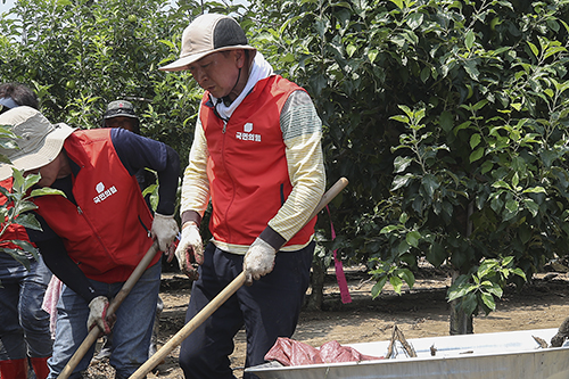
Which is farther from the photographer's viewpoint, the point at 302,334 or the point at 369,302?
the point at 369,302

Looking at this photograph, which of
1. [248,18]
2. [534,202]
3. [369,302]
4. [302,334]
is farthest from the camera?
[369,302]

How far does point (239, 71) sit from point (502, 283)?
6.25 feet

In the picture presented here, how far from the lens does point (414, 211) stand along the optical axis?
414 cm

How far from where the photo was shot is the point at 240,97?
3163 millimetres

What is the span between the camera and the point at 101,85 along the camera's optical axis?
715 centimetres

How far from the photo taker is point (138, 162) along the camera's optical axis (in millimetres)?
3610

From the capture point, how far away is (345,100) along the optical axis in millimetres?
4364

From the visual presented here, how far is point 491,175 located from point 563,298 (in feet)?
28.8

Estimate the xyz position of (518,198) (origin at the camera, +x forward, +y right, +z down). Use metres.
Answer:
(3.79, 1.20, 0.05)

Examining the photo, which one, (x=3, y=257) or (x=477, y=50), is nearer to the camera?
(x=477, y=50)

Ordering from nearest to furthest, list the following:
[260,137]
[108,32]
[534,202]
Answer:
[260,137]
[534,202]
[108,32]

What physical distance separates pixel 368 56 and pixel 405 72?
32 centimetres

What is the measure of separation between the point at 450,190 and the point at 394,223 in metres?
0.42

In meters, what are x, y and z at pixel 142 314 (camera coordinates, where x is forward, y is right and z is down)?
(3.54, -0.66, 0.59)

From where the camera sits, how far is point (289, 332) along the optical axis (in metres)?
3.12

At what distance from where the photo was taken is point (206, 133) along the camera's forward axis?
3.32 meters

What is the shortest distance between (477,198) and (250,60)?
149 centimetres

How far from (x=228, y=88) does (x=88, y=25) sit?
14.9ft

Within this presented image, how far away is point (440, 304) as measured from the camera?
36.0 feet

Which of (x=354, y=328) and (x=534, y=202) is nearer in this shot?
(x=534, y=202)

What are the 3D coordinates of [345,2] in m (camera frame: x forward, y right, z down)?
(4.11, 0.33, -1.01)

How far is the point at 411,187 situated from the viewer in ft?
13.4
